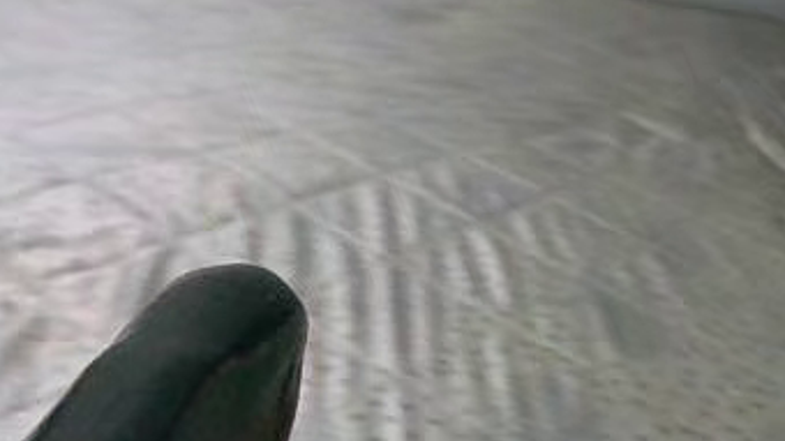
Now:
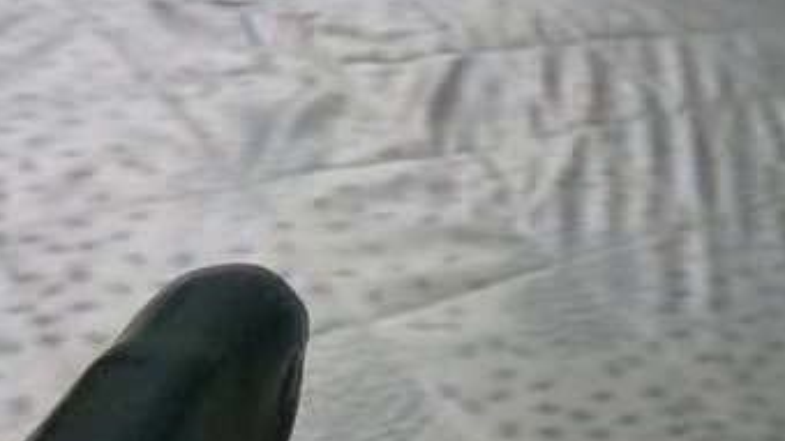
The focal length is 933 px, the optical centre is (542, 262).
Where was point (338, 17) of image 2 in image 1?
[36, 227]
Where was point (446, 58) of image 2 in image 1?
[149, 251]
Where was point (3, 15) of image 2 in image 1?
out of view
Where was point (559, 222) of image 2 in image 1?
hidden
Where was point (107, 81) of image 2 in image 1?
out of view
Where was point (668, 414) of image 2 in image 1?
out of view
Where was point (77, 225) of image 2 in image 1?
out of view
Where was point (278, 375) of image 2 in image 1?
on the gripper
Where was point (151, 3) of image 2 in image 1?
out of view
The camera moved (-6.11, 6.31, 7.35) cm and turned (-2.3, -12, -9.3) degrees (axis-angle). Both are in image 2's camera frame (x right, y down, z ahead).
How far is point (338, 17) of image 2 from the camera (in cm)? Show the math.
In image 1: (36, 227)
Lens distortion: small
Corrected for the turn = (36, 227) rotated by (2.3, 12, 9.3) degrees = (278, 134)
Shift in y = 134 - 17 = 117 px
Pixels from centre = 134 - 262 = -128 px
Depth = (focal length · move down - pixels from centre · move ahead) / shift = (933 · 6.31 - (-128) · 7.35) / 117 = (5887.23 - (-940.8)) / 117 = 6828.03 / 117 = 58.4 cm
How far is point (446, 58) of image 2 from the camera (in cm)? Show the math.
In image 1: (149, 251)
Lens distortion: small
Corrected for the turn = (149, 251) rotated by (2.3, 12, 9.3) degrees = (371, 171)
Shift in y = 171 - 58 = 113 px
Pixels from centre = 171 - 262 = -91 px
Depth = (focal length · move down - pixels from centre · move ahead) / shift = (933 · 6.31 - (-91) · 7.35) / 113 = (5887.23 - (-668.85)) / 113 = 6556.08 / 113 = 58.0 cm
